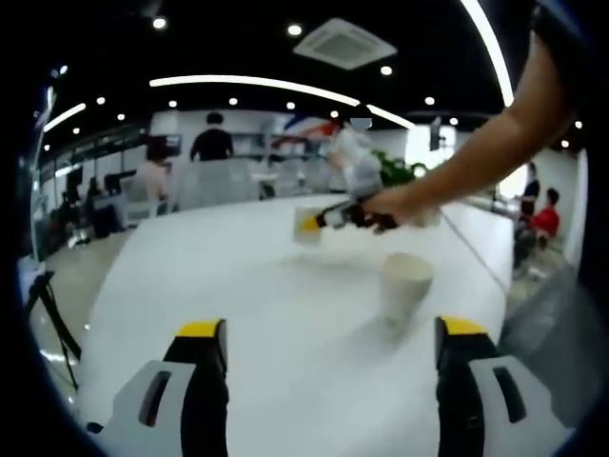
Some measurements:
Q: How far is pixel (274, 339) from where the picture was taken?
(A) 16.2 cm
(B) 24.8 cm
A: (B) 24.8 cm
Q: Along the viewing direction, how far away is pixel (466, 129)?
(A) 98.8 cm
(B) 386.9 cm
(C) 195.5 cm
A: (B) 386.9 cm
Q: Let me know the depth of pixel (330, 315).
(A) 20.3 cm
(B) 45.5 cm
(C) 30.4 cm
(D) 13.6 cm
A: (C) 30.4 cm
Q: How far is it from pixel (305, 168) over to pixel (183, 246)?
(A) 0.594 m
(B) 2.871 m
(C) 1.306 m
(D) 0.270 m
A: (B) 2.871 m
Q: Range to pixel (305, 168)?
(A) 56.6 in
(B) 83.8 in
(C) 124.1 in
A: (C) 124.1 in
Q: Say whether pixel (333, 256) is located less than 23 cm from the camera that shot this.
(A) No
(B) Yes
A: (A) No
